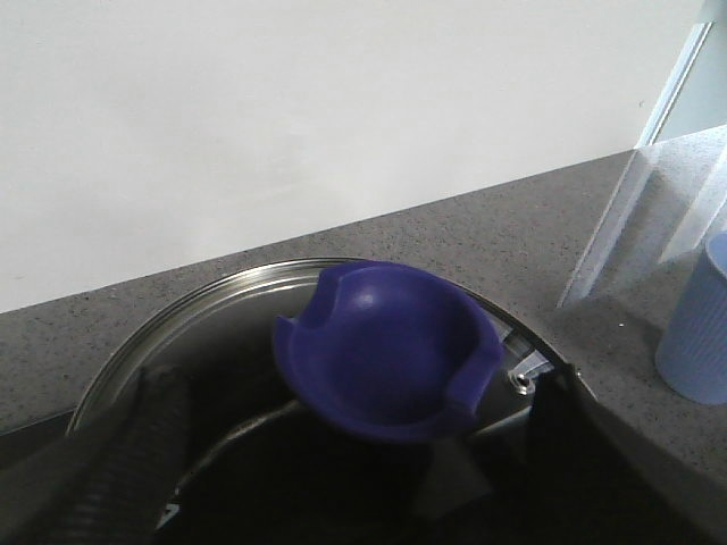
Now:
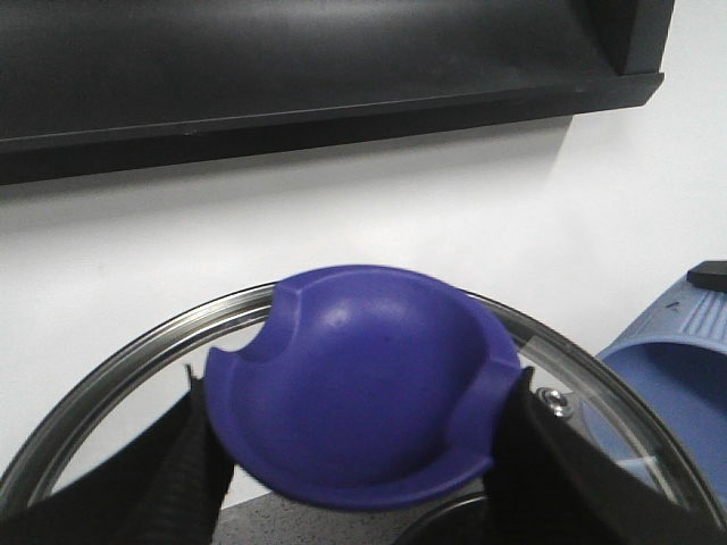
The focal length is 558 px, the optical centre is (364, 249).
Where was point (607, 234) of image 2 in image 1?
[480, 26]
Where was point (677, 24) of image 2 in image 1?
out of view
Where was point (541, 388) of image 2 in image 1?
on the gripper
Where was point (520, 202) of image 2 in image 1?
out of view
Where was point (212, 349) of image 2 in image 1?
moved
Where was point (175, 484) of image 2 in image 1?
on the gripper
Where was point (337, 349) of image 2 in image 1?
moved
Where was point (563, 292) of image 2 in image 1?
[425, 91]
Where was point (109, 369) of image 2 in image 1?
moved
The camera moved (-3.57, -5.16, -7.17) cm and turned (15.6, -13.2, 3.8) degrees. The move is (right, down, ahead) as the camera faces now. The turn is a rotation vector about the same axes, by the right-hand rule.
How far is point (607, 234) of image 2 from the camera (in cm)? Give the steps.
In image 1: (480, 26)
Lens distortion: small
With the camera's turn undone = (480, 26) rotated by (-15.6, 13.2, -3.8) degrees = (600, 168)
Parallax in y = 168 − 234 = -66 px
Pixels from centre = 168 − 249 = -81 px
Depth = (focal length × move down − pixels from centre × move ahead) / parallax = (558 × (-5.16) − (-81) × (-7.17)) / (-66) = (-2879.28 − 580.77) / (-66) = -3460.05 / (-66) = 52.4 cm
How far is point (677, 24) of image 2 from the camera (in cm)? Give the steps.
In image 1: out of view, so can't triangulate
Estimated depth ≈ 47.4 cm
